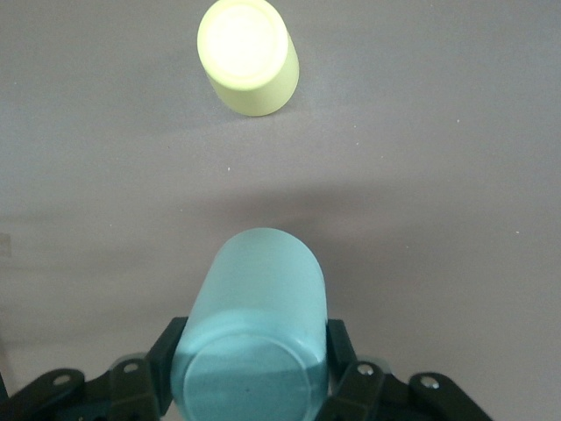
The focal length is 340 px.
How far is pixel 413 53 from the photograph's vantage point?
283 mm

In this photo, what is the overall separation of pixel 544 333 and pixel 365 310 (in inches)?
6.97

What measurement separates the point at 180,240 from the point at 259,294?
20.6 cm

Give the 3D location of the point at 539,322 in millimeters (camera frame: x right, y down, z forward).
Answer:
(249, 107, 326)

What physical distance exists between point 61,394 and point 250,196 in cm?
22.2

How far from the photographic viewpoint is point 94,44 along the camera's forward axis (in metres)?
0.286

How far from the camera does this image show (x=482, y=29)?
278 mm

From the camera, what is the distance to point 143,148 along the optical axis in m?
0.301

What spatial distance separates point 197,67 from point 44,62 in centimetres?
13.3

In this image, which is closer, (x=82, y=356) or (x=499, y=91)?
(x=499, y=91)

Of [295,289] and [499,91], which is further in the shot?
[499,91]

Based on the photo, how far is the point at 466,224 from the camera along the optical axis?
30.9cm

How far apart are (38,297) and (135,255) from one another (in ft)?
0.361

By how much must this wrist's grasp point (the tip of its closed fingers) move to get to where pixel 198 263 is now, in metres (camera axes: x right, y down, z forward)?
(-0.069, -0.011, 0.157)

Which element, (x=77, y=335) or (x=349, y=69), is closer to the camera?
(x=349, y=69)

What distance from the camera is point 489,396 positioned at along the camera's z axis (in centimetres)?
34.3

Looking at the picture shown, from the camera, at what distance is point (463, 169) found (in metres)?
0.300

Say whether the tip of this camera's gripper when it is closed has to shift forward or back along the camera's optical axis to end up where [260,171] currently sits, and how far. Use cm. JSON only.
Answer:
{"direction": "forward", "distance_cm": 14.0}

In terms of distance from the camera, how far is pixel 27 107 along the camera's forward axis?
0.296 m

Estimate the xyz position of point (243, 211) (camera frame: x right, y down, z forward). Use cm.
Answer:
(-3.6, 0.0, 31.0)

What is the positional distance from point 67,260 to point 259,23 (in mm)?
276

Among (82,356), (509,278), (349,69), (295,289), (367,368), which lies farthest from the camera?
(82,356)

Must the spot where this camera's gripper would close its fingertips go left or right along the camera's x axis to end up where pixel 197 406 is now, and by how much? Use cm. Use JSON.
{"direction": "left", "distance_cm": 1.9}

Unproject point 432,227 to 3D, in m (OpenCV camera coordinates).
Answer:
(0.137, 0.014, 0.310)

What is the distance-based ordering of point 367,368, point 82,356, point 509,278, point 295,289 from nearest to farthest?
point 367,368 < point 295,289 < point 509,278 < point 82,356

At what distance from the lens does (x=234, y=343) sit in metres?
0.115

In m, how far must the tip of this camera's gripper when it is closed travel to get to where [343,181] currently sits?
0.177
